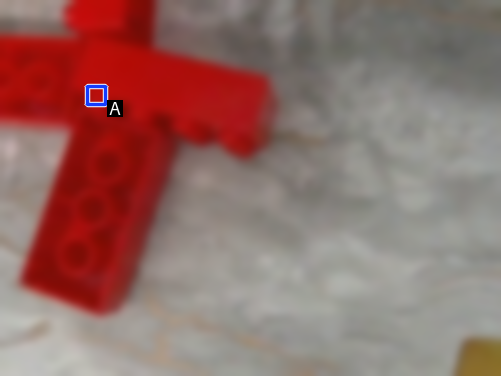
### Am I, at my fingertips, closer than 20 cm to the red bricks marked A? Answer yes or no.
Yes

